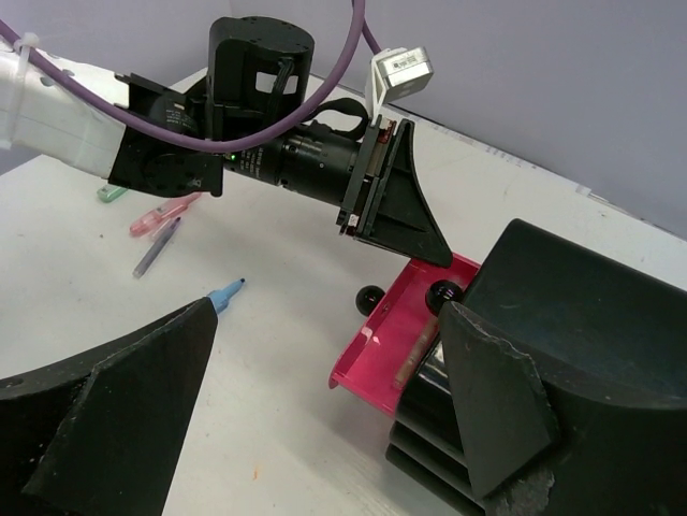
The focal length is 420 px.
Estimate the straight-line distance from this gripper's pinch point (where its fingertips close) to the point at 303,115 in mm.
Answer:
183

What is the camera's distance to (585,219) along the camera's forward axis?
578mm

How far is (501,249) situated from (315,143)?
6.47 inches

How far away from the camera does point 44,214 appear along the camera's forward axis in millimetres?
614

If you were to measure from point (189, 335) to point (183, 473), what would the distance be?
1.112 feet

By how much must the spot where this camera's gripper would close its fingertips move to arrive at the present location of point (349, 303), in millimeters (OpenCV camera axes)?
(13, 31, 357)

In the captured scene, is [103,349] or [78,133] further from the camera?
[78,133]

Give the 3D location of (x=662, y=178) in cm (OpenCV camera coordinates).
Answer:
(42.8, -11.4, 55.7)

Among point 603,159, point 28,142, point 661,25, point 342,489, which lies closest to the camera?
point 28,142

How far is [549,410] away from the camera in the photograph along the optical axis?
0.073 meters

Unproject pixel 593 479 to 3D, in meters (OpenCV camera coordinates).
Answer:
(0.038, 0.033, 0.063)

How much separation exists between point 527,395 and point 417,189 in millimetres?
265

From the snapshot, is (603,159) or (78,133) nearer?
(78,133)

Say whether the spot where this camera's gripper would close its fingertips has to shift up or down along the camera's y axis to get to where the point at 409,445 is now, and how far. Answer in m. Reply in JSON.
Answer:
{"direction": "down", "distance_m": 0.117}

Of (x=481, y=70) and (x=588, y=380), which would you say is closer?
(x=588, y=380)

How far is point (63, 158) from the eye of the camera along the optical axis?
28.1 centimetres

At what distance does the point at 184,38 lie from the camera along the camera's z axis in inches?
32.93

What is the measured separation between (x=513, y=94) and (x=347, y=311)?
1.361 ft

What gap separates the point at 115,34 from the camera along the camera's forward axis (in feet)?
2.424

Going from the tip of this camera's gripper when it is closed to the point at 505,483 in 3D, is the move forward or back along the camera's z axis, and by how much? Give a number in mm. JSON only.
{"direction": "back", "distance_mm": 58}

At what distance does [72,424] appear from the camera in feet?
0.237

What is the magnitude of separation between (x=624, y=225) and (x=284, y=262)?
465 millimetres

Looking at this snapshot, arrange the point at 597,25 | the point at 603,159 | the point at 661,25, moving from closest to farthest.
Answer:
1. the point at 661,25
2. the point at 597,25
3. the point at 603,159

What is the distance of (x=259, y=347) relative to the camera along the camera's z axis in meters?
0.474

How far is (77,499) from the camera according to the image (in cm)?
7.6

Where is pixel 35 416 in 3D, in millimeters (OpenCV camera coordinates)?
(-47, 23, 64)
